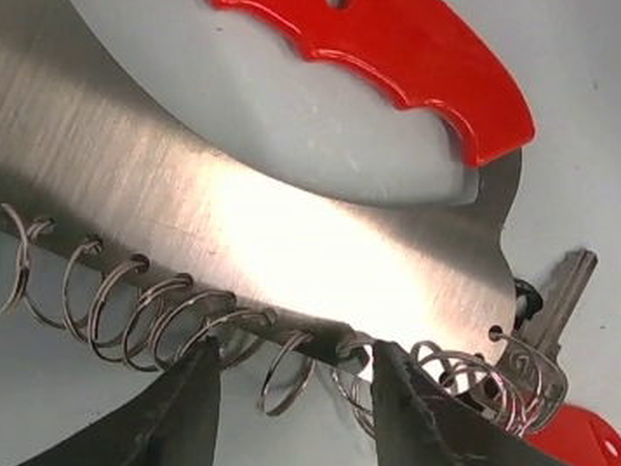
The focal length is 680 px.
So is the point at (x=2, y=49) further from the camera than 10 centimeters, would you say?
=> Yes
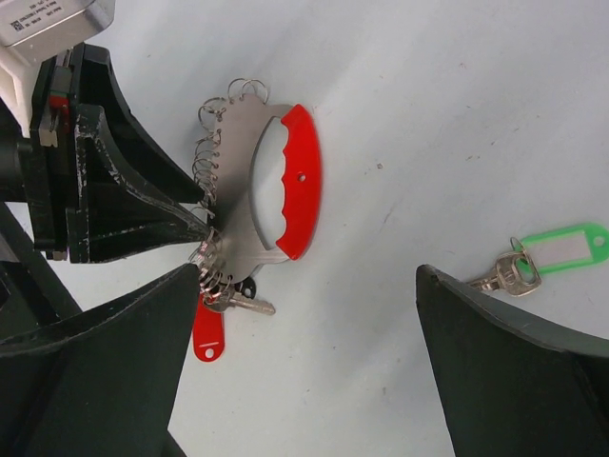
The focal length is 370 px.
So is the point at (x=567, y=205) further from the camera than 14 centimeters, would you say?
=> Yes
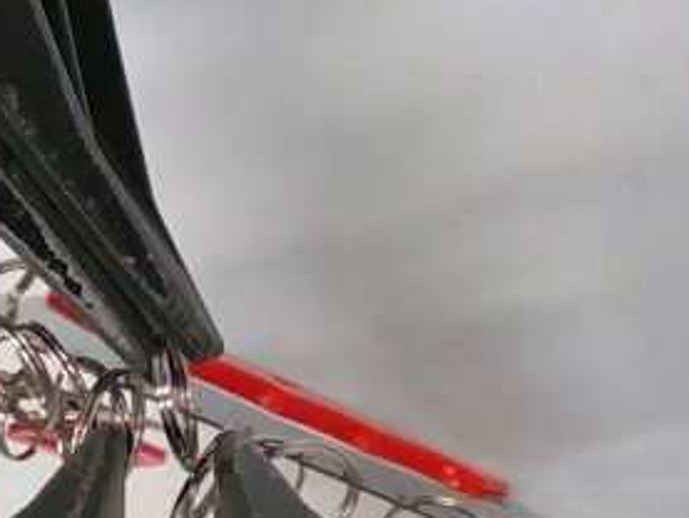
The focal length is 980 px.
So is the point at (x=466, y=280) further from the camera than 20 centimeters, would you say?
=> Yes
